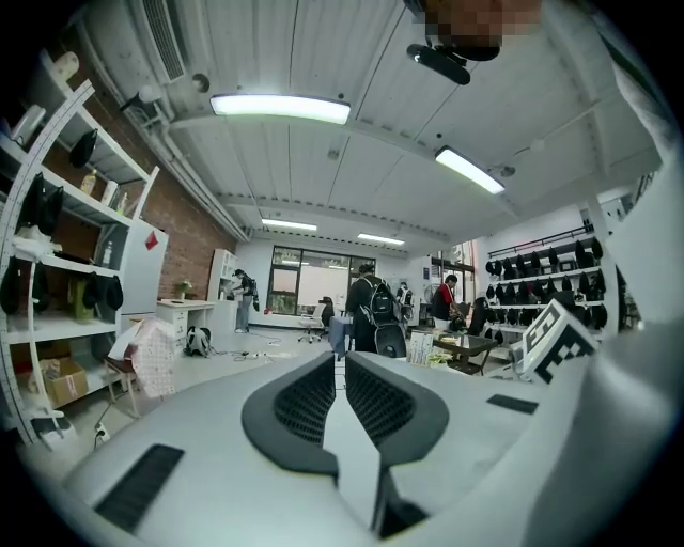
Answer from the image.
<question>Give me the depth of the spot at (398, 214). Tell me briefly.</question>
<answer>Seen from the camera, the spot at (398, 214) lies at a depth of 3.35 m.</answer>
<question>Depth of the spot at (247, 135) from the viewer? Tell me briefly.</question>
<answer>Seen from the camera, the spot at (247, 135) lies at a depth of 1.51 m.</answer>
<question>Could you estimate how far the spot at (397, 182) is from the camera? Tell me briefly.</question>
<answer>Measured from the camera, the spot at (397, 182) is 2.35 m away.</answer>
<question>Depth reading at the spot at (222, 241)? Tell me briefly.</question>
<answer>The camera sees the spot at (222, 241) at a depth of 3.65 m.</answer>
